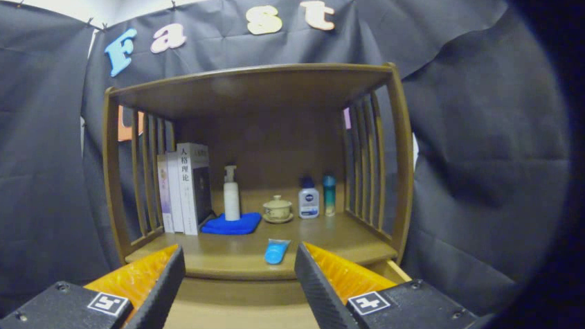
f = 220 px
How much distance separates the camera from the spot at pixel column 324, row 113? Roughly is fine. Roughly 71 centimetres
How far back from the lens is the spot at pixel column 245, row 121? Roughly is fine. Roughly 68 centimetres
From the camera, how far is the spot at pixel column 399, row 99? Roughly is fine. Roughly 37 centimetres
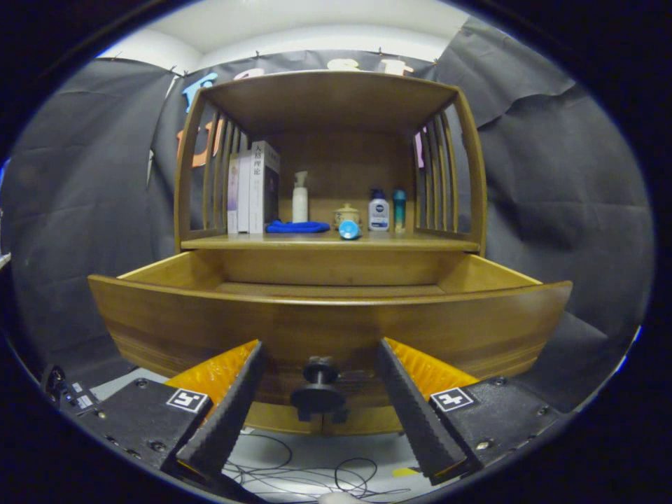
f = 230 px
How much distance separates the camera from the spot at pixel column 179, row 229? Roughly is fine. Roughly 33 centimetres
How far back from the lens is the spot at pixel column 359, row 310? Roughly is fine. Roughly 14 centimetres
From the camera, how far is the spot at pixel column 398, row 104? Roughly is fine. Roughly 43 centimetres
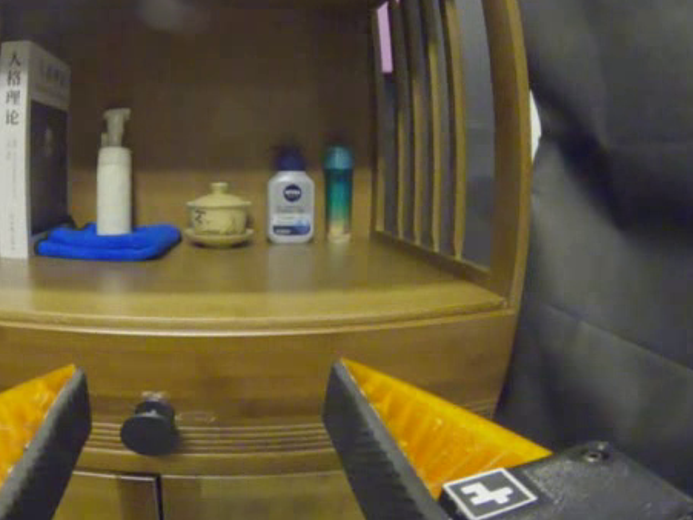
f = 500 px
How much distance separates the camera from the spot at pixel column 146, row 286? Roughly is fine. Roughly 45 centimetres
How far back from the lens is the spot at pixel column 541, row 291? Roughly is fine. Roughly 102 centimetres
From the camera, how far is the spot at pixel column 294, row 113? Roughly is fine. Roughly 80 centimetres
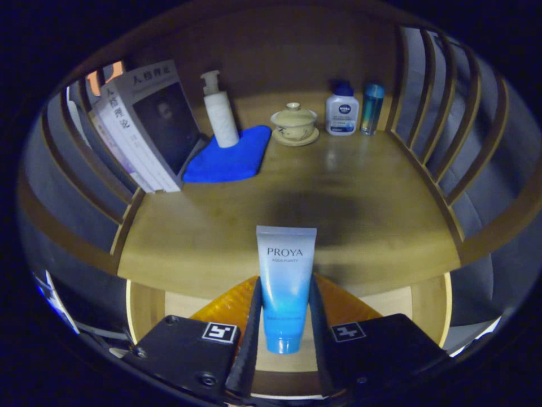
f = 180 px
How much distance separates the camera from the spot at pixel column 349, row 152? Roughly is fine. Roughly 30 centimetres
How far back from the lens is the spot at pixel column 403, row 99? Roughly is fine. Roughly 22 centimetres
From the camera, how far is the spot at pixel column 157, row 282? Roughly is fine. Roughly 19 centimetres
